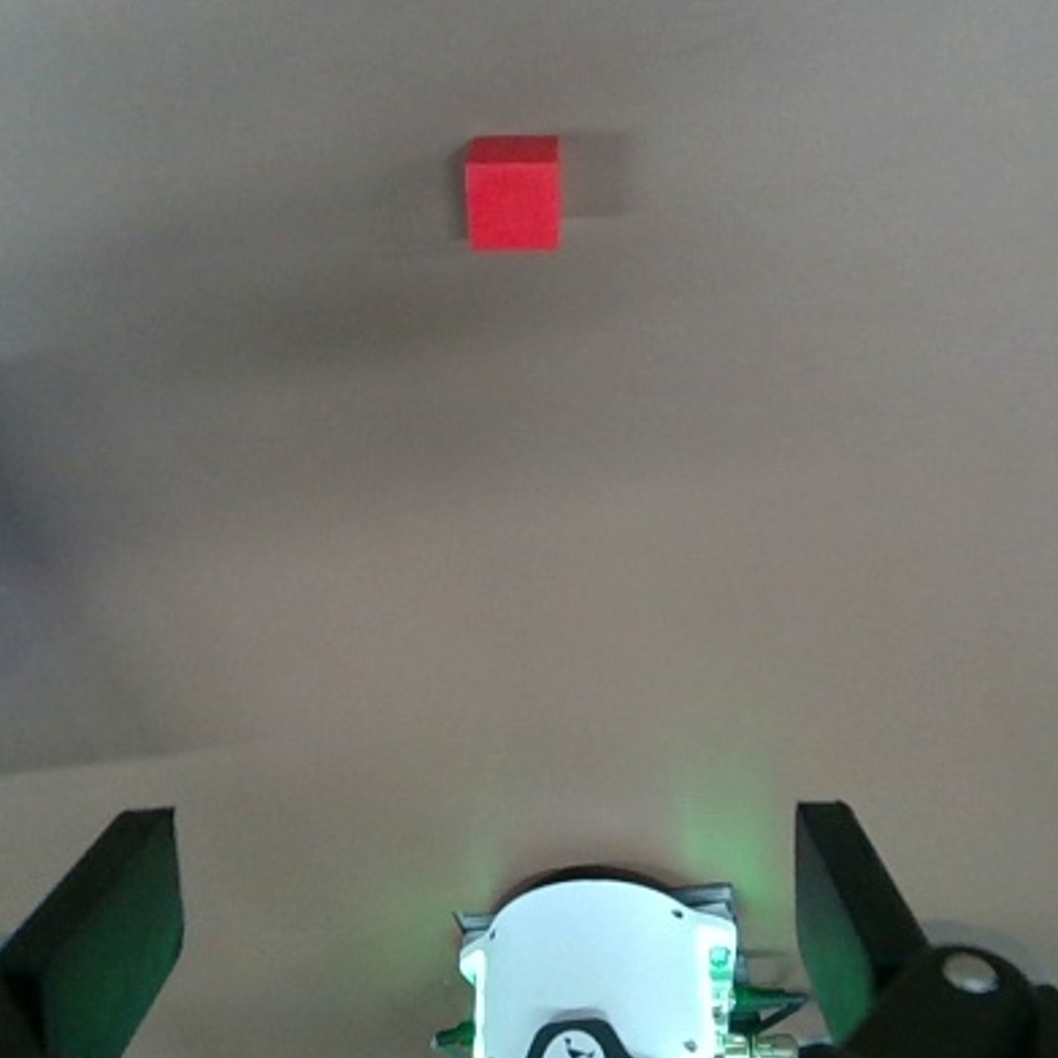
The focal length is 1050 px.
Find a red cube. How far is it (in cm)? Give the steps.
Position in the image: (512, 193)
Edges: (512, 136), (512, 247)
Apparent span = 247 - 136 = 111 px
Actual span ≈ 4.3 cm
Depth = focal length * actual span / apparent span = 1050 * 4.3 / 111 = 40.7 cm
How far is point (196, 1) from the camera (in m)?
0.395
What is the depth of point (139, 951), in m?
0.135
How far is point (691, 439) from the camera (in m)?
0.497
